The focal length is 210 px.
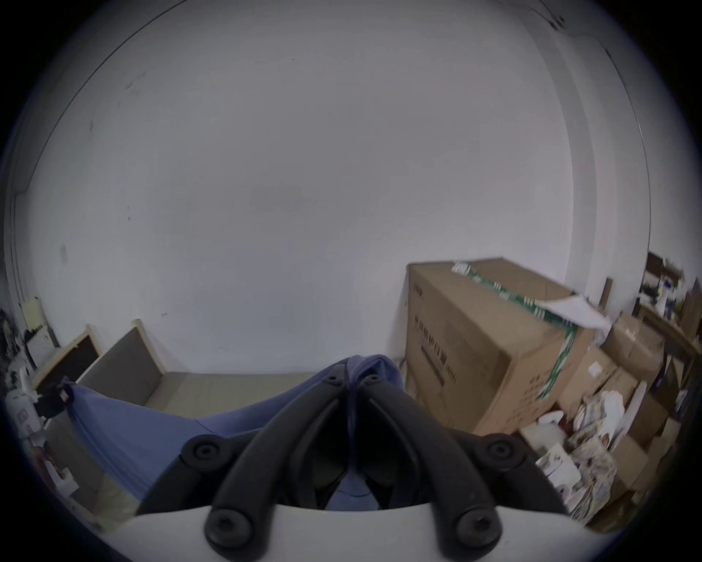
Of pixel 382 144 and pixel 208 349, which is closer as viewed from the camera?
pixel 382 144

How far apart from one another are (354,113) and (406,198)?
405 mm

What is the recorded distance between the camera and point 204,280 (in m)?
0.785

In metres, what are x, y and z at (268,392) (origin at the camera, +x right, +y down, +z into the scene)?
(-0.393, 0.525, 0.848)

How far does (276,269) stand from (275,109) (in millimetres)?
663

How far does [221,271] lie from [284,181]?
0.460m

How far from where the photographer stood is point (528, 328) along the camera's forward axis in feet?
1.218

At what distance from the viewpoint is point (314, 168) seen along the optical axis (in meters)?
0.704

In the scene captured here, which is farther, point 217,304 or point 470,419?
point 217,304

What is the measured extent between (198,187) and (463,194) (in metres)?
1.150

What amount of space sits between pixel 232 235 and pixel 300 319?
467mm

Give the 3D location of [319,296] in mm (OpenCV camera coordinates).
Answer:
(-136, 63, 878)

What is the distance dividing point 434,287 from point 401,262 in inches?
9.64

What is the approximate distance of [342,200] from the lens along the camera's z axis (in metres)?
0.759

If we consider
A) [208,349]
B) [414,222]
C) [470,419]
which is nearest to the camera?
[470,419]

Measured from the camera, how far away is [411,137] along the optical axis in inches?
27.26

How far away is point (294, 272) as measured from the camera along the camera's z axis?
32.70 inches

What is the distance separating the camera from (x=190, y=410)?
0.671 metres

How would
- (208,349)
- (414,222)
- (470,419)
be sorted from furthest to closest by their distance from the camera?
(208,349)
(414,222)
(470,419)

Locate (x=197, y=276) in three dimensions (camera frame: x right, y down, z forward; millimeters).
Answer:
(-696, -23, 775)

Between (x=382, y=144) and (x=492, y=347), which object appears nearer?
(x=492, y=347)

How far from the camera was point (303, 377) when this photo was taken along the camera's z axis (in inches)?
37.26

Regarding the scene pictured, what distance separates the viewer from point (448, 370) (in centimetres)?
56.9
